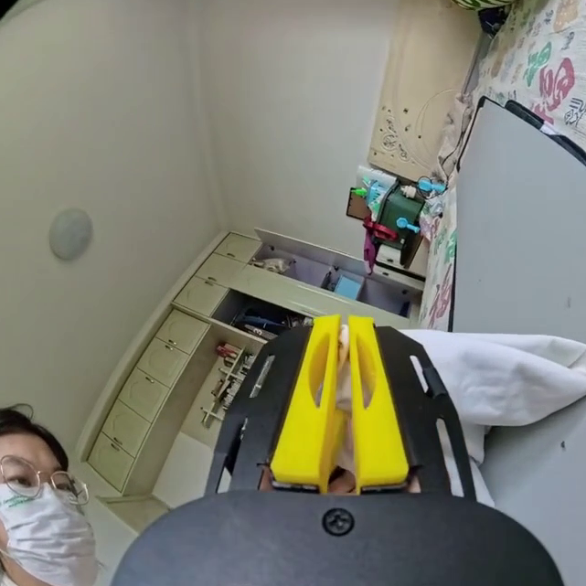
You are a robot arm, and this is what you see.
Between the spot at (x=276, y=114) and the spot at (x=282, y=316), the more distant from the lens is the spot at (x=282, y=316).
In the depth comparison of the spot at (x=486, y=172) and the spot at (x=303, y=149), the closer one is the spot at (x=486, y=172).
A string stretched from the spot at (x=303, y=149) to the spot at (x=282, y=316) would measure 1.72 meters.
